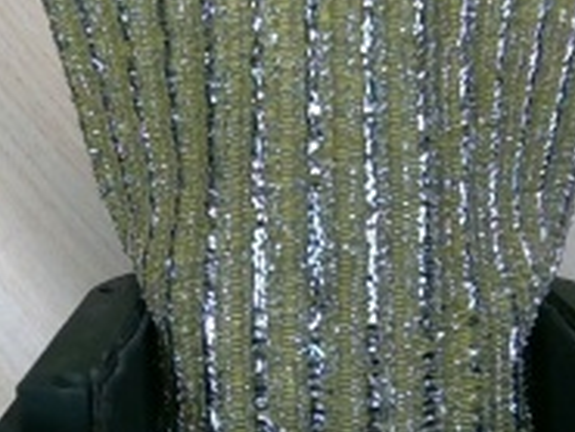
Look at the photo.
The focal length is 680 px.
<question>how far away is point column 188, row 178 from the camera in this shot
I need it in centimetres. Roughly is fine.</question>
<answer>About 8 cm.</answer>
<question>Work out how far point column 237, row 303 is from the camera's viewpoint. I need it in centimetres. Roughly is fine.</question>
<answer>About 8 cm.</answer>
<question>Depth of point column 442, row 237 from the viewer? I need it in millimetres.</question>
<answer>About 77 mm.</answer>
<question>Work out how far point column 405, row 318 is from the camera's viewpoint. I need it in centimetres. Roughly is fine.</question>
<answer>About 8 cm.</answer>
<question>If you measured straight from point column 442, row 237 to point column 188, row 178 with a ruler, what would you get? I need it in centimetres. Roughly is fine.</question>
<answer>About 3 cm.</answer>
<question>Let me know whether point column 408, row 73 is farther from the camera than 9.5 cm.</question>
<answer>No.</answer>
